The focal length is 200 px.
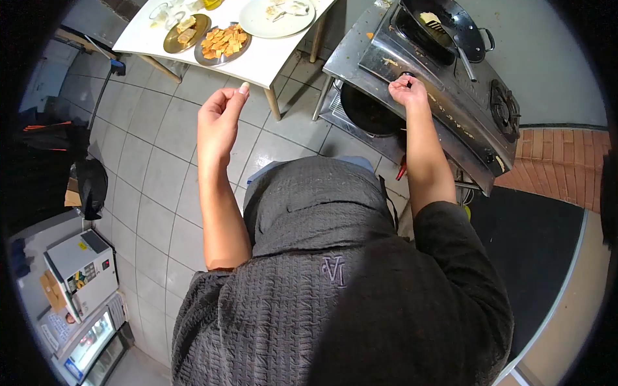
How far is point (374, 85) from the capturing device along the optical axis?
0.52 m

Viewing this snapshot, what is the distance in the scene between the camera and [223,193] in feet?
0.92

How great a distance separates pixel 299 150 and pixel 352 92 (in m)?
0.53

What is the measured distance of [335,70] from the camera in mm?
507

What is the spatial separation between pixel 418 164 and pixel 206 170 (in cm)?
35.4

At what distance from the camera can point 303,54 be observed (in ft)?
3.90

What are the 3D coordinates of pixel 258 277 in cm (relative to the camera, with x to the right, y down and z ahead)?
(-5.8, 9.7, 21.1)

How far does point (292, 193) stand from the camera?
1.145 ft

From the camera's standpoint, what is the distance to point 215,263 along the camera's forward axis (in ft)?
0.98

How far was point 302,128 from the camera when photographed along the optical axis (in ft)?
4.25

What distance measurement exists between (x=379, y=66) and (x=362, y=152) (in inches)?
34.08

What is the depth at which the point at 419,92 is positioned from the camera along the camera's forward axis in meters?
0.36

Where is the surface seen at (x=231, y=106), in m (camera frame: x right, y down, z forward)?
(-0.103, -0.116, 0.235)

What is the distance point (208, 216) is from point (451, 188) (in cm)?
41.6

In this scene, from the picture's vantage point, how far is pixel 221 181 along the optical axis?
27.3 centimetres

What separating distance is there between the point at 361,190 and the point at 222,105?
27.8 centimetres

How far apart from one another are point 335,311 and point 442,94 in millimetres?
599

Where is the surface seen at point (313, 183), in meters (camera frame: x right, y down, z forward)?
(0.007, -0.018, 0.358)
